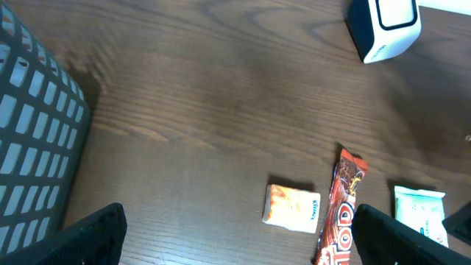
Looking down the gripper's axis, the fingertips are behind the scanner by 0.339 m.
Distance from the fingertips to the orange packet: 0.255 m.
With the gripper as reference, the scanner sits to the right.
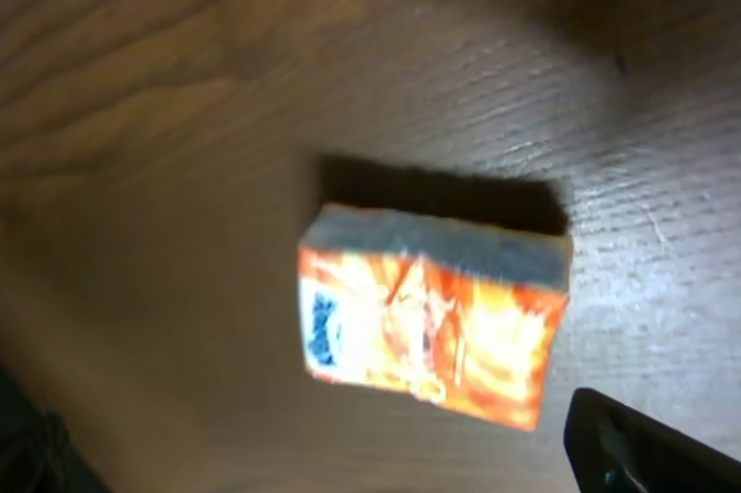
Looking down the gripper's axis, the fingertips are behind the orange box at (435, 332) by 0.041 m.
With the gripper as reference, the orange box at (435, 332) sits to the right.
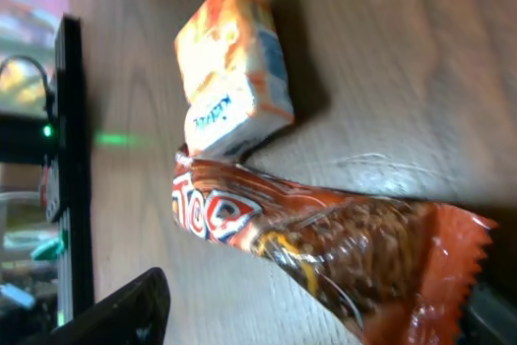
With the gripper as reference, the bar sits to the right.
